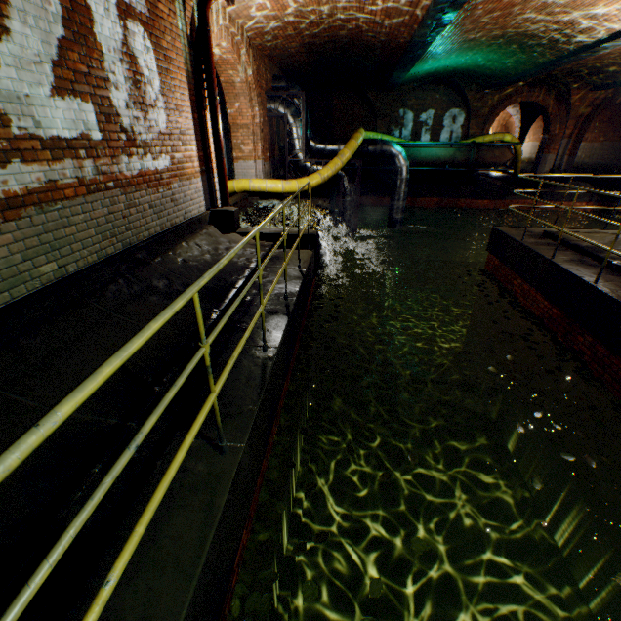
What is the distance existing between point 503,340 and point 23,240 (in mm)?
9028

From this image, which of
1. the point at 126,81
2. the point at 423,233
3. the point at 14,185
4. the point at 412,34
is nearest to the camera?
the point at 14,185

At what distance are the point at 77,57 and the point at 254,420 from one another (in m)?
4.22

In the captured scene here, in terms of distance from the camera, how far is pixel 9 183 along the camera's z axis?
2.74 metres

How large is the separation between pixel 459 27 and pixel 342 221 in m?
6.26

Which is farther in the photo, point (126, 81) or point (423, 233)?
point (423, 233)

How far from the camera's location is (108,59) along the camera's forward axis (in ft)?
12.3

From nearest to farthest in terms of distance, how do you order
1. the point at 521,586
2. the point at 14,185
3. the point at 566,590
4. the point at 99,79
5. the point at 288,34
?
the point at 14,185 < the point at 99,79 < the point at 566,590 < the point at 521,586 < the point at 288,34

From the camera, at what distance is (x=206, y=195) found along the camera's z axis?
6.57 m

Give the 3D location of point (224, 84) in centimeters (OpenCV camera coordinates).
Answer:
(-240, -629, 867)

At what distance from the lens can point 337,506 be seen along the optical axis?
6600 mm

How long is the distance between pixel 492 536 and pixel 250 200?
1063 cm

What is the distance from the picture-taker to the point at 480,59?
1157cm

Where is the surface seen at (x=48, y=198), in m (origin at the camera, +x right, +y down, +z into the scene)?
(-2.61, -1.12, 3.11)

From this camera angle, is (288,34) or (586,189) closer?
(586,189)

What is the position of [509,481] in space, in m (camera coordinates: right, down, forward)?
(4.32, 3.72, 6.80)

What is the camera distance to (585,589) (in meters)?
4.89

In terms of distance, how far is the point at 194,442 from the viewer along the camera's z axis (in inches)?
92.5

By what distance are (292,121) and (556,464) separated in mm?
11772

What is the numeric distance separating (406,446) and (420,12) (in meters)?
10.1

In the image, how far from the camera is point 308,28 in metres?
8.59

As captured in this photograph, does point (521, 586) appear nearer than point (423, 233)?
Yes

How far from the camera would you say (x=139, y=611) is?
1.51m
